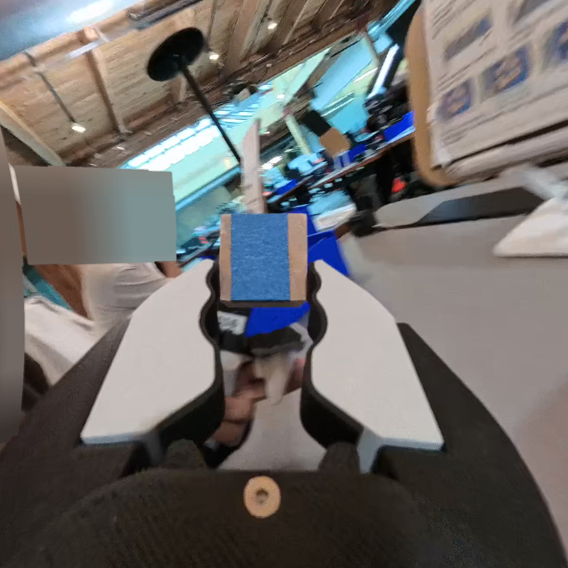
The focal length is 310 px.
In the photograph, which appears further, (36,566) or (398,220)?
(398,220)

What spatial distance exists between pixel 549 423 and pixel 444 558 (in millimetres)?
261

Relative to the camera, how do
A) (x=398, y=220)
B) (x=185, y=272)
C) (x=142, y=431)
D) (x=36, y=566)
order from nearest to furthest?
(x=36, y=566) < (x=142, y=431) < (x=185, y=272) < (x=398, y=220)

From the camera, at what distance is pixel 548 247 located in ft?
1.321

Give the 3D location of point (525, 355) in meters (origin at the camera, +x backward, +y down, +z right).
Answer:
(-0.296, 0.063, 0.214)

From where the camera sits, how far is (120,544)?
0.144 ft

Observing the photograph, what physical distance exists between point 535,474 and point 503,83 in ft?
1.184

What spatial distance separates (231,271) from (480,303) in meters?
0.358

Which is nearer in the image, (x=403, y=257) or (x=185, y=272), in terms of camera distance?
(x=185, y=272)

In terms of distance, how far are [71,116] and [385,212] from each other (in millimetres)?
5332

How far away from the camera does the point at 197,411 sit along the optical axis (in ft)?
0.225

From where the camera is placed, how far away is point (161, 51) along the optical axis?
1724mm

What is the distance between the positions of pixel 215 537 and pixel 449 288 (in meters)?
0.466

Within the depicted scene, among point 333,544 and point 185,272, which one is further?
point 185,272

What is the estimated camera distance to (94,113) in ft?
15.383

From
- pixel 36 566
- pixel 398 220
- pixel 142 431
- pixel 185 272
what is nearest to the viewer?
pixel 36 566

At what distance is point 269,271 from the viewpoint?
135 mm

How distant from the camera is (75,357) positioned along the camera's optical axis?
3.536 ft

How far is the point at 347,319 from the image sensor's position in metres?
0.097

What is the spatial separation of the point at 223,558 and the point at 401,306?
460 millimetres

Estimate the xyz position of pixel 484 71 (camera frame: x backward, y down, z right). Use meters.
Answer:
(-0.353, -0.232, 0.216)

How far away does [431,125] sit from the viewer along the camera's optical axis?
0.424m

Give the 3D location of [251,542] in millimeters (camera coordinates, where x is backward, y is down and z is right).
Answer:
(-46, 38, -5)
